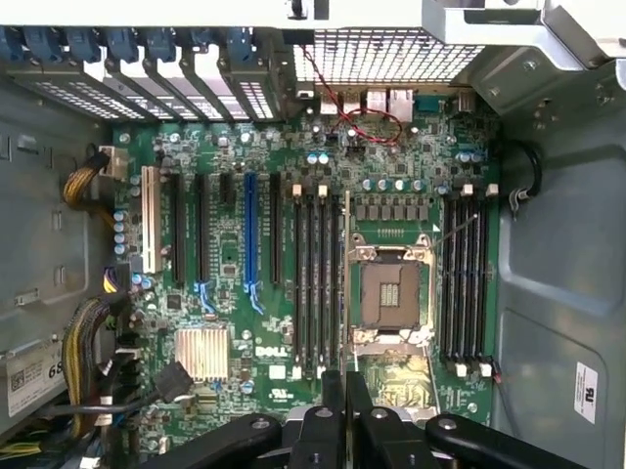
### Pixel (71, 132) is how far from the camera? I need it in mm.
278

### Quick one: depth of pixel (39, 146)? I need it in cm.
24.5

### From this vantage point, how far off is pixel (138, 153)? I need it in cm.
32.0

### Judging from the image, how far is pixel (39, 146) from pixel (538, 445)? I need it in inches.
15.4

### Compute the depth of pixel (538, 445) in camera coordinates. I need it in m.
0.265

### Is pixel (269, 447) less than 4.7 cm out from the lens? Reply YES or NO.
NO

